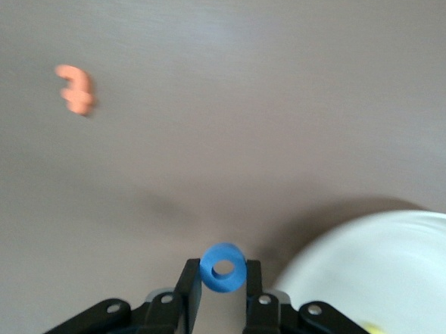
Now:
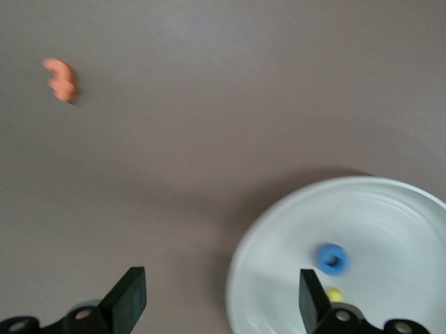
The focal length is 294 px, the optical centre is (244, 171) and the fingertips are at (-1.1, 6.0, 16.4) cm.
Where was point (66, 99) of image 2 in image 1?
[82, 112]
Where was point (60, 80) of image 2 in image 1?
[76, 90]
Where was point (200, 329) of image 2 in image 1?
out of view
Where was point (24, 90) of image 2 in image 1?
[31, 100]
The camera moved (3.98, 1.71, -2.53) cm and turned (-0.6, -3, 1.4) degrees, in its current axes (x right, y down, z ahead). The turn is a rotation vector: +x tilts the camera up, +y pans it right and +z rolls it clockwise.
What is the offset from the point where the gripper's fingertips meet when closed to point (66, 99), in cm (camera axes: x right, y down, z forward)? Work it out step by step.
Same point in image 1: (82, 112)
Lens distortion: small
Without the rotation = (82, 112) rotated by (0.6, 3, -1.4) degrees = (100, 114)
Shift in x = 100 - 66 = 34 px
Pixels from centre = 100 - 244 = -144 px
Depth = (focal length · move right - pixels from centre · move ahead) / shift = (294 · 3.98 - (-144) · (-2.53)) / 34 = (1170.12 - 364.32) / 34 = 805.8 / 34 = 23.7 cm
Right of the camera ≈ -14.5 cm
Down from the camera ≈ -5.9 cm
From the fingertips = (right, down, depth) - fingertips = (-14.5, -5.9, 23.7) - (-1.1, 6.0, 16.4) = (-13.4, -11.9, 7.3) cm
If I closed now, would that point be between the fingertips? no
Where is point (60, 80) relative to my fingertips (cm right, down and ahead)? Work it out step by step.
Same point in image 1: (76, 90)
Lens distortion: small
Without the rotation = (76, 90) rotated by (0.6, 3, -1.4) degrees = (94, 93)
Shift in x = 94 - 60 = 34 px
Pixels from centre = 94 - 244 = -150 px
Depth = (focal length · move right - pixels from centre · move ahead) / shift = (294 · 3.98 - (-150) · (-2.53)) / 34 = (1170.12 - 379.5) / 34 = 790.62 / 34 = 23.3 cm
Right of the camera = (x - centre x) · depth / focal length = (60 - 244) · 23.3 / 294 = -14.6 cm
Down from the camera = (y - centre y) · depth / focal length = (80 - 171) · 23.3 / 294 = -7.2 cm
From the fingertips = (right, down, depth) - fingertips = (-14.6, -7.2, 23.3) - (-1.1, 6.0, 16.4) = (-13.5, -13.2, 6.9) cm
If I closed now, would that point be between the fingertips? no
